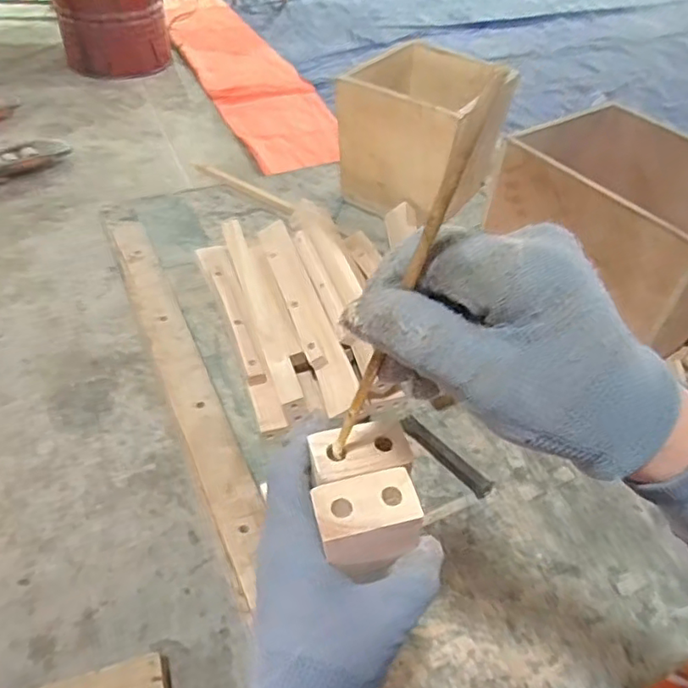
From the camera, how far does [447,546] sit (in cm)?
66.3

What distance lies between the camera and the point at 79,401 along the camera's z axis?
1.75 m

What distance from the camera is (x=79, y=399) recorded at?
176.1cm

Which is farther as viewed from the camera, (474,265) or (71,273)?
(71,273)

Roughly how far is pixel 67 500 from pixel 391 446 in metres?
1.47

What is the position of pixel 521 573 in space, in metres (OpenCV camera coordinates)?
(0.193, 0.249, 0.646)

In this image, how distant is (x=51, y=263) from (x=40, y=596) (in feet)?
4.47

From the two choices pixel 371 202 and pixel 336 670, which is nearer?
pixel 336 670

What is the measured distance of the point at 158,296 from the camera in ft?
2.88

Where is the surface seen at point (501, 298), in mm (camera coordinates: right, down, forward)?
(50, -15, 191)

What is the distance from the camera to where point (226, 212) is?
43.67 inches

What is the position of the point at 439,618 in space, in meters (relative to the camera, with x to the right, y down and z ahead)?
(0.097, 0.280, 0.605)

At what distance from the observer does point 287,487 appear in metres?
0.28

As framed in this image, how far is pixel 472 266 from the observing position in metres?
0.19

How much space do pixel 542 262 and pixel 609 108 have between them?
98.2 centimetres

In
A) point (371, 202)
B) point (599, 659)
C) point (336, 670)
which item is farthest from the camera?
point (371, 202)

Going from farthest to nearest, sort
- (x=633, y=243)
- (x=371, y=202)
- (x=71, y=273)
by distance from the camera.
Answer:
(x=71, y=273), (x=371, y=202), (x=633, y=243)

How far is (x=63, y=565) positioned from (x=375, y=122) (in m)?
1.22

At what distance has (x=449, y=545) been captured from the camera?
0.66 meters

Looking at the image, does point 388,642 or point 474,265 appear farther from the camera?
point 388,642

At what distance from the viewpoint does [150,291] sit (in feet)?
2.90

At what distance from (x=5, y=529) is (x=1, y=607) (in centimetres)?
19.9

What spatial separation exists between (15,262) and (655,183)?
2.20m
